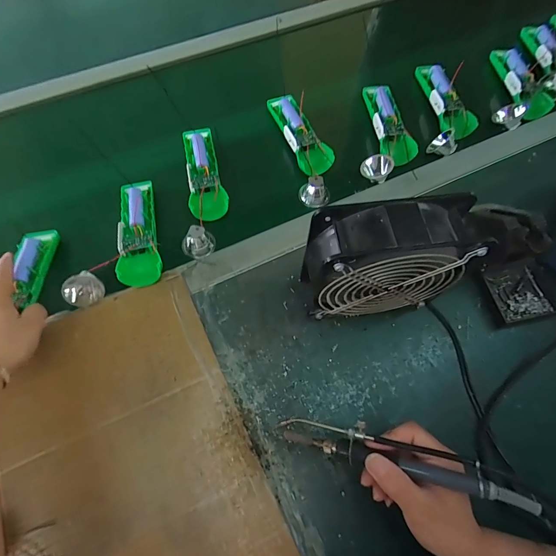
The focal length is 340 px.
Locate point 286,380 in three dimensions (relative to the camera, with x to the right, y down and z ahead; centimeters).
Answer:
(0.9, 11.2, 36.6)

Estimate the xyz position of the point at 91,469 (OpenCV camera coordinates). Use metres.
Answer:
(-0.179, 0.185, 0.314)

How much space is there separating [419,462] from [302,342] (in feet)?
0.529

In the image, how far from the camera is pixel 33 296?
0.366 m

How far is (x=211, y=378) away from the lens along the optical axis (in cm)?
35.8

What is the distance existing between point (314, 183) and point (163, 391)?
1.040ft

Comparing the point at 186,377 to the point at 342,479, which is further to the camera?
the point at 186,377

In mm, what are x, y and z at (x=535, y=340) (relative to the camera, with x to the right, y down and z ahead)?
(288, 71, 384)

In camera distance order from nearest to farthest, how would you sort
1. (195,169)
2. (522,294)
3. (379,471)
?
(379,471) < (522,294) < (195,169)

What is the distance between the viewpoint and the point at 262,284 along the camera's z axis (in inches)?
16.32

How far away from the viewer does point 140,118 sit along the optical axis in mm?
574

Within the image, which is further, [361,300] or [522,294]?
[522,294]

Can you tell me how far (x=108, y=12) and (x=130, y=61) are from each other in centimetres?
19.0

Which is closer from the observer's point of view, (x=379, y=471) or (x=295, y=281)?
(x=379, y=471)

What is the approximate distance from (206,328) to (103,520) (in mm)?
200

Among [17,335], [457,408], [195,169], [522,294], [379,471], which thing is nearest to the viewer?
[379,471]

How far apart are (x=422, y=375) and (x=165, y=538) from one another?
0.297 meters

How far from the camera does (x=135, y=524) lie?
0.293 m

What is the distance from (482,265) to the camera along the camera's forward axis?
1.310 feet

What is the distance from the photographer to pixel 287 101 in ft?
1.645

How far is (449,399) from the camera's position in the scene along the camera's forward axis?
1.179 feet

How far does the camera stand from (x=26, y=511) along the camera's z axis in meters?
0.297

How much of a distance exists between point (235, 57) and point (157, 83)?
0.140 metres
